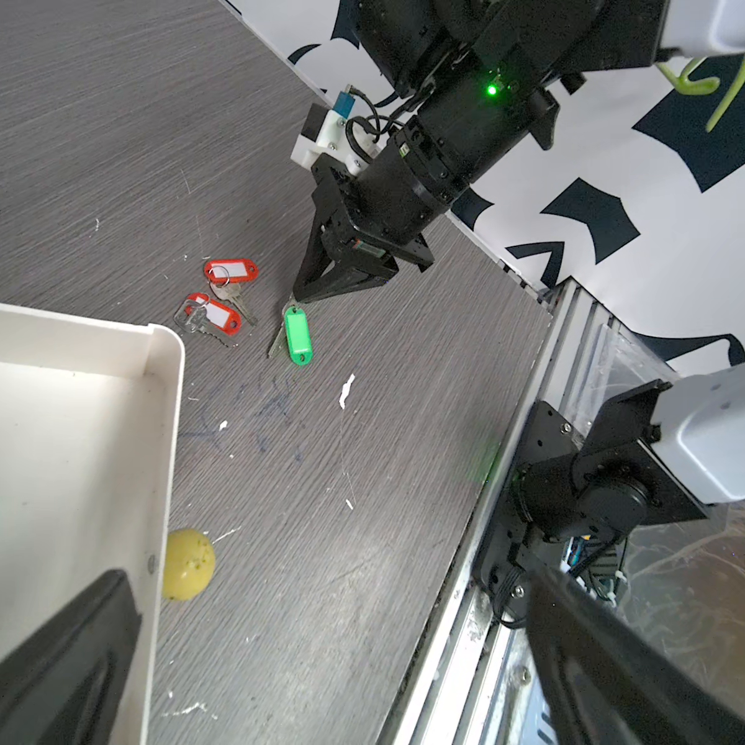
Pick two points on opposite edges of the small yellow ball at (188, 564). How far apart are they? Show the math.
Real span ~ 2.2 cm
Endpoints: (164, 563), (215, 567)
Apparent span = sqrt((215 - 164)**2 + (567 - 563)**2) = 51 px
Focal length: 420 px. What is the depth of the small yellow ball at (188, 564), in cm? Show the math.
Depth = focal length * real span / apparent span = 420 * 2.2 / 51 = 18.1 cm
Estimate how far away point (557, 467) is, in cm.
35.6
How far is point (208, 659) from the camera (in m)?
0.259
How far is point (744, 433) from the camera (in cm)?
22.8
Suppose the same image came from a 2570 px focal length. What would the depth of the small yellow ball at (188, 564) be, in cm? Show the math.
Depth = focal length * real span / apparent span = 2570 * 2.2 / 51 = 110.9 cm
